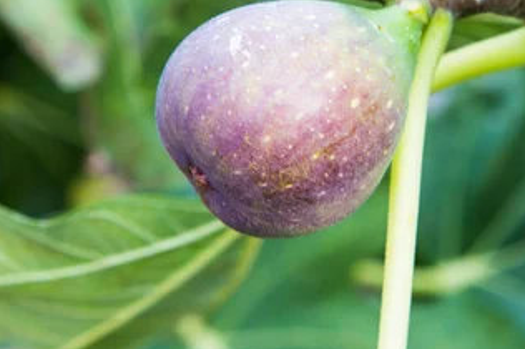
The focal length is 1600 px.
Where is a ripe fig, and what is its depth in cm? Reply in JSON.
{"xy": [289, 110], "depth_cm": 28.3}
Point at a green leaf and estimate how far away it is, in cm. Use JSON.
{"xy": [44, 298], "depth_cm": 37.7}
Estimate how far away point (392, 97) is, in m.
0.294
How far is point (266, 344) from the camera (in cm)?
53.4
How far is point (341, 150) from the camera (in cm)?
28.7
